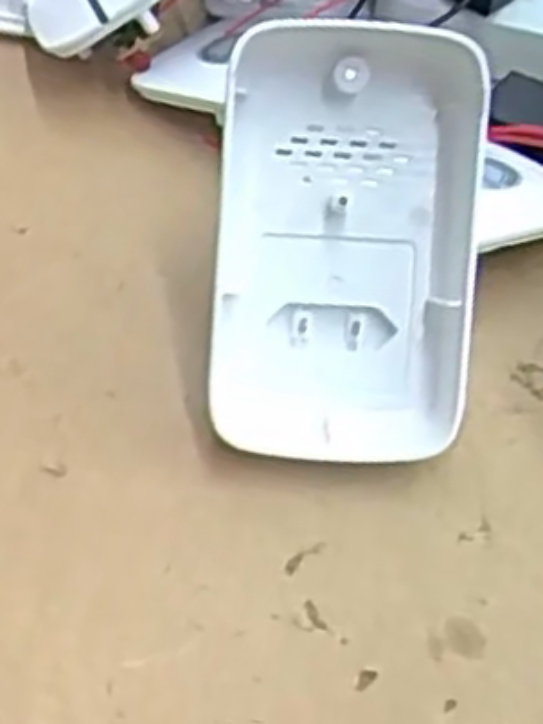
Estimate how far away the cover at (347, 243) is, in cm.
28.4
